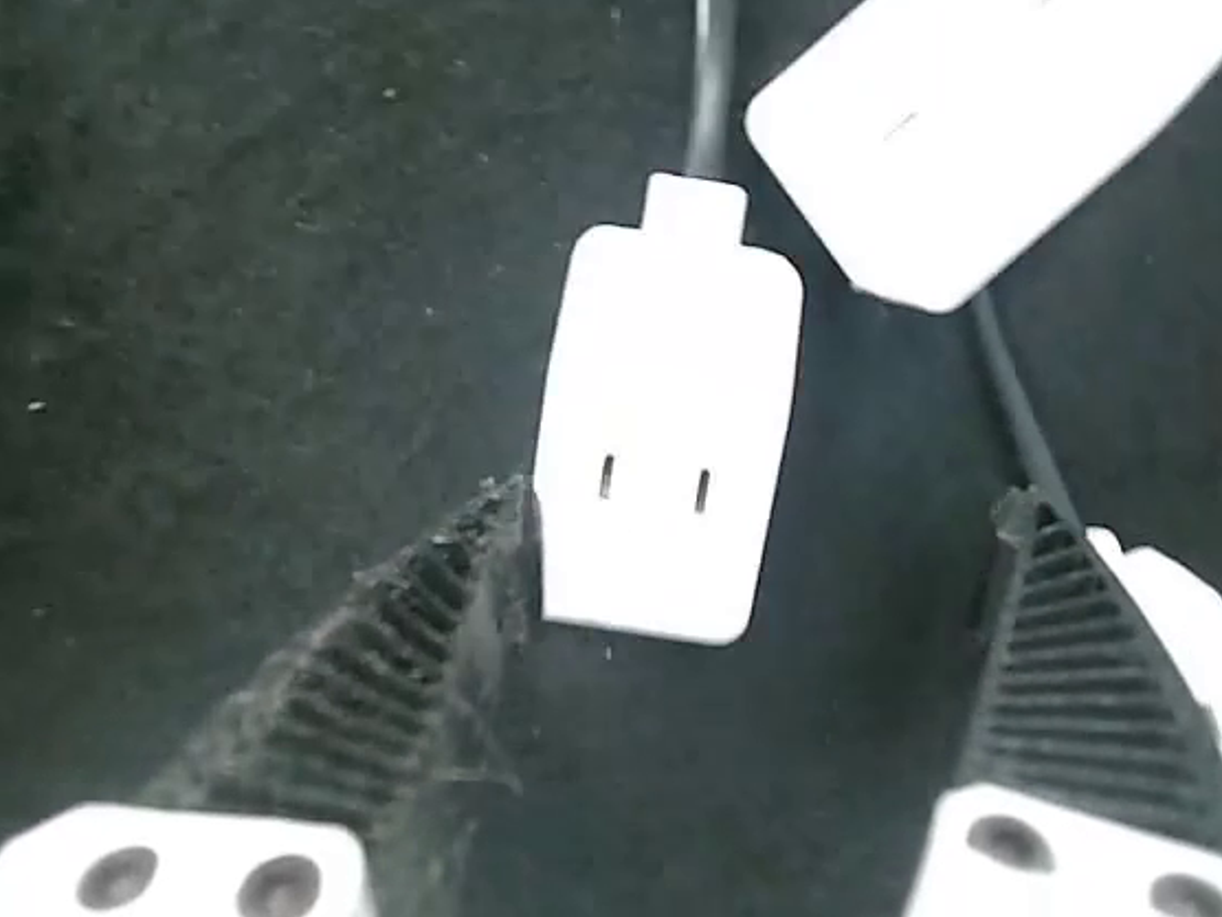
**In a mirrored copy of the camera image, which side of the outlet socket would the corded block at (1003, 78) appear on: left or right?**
left

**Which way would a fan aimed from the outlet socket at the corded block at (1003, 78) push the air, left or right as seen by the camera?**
right

